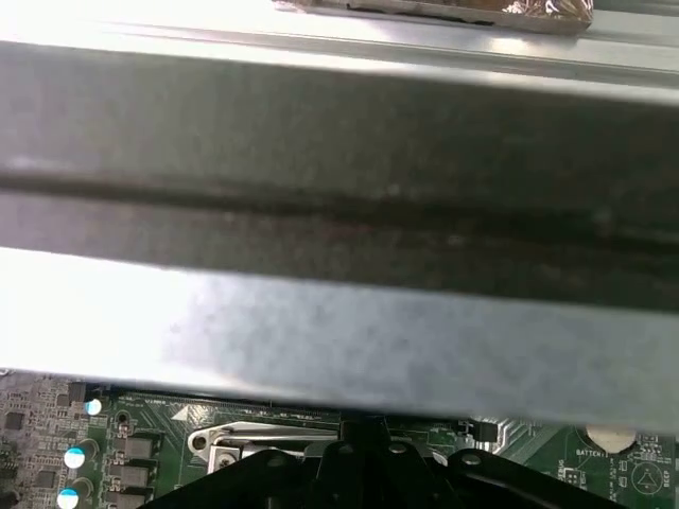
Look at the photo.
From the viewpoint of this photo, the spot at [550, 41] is 0.211 meters away.
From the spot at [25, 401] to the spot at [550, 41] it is 0.290 meters.
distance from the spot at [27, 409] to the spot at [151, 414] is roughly 0.050 meters
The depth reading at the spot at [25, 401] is 0.167 meters.
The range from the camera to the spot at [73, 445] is 0.162 meters.
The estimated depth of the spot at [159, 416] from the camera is 0.167 meters.
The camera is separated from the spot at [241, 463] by 0.102 meters.
